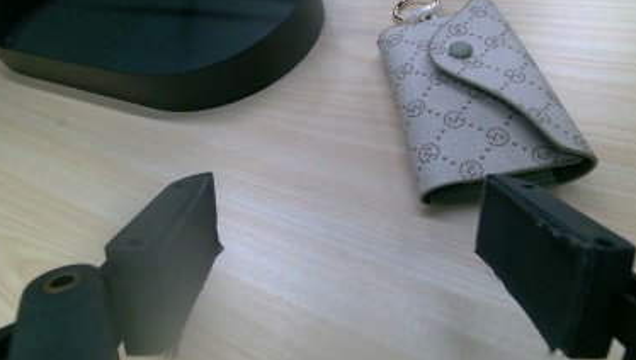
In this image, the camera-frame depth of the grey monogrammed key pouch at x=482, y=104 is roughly 0.15 m.
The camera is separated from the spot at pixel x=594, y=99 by 0.17 m.
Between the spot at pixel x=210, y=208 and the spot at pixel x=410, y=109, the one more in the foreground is the spot at pixel x=210, y=208.
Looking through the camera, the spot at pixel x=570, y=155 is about 0.14 m away.
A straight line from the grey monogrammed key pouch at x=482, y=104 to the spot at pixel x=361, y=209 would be 0.07 m long.
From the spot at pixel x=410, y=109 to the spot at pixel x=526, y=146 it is 0.05 m.
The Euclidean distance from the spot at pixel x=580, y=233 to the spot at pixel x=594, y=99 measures 0.14 m.
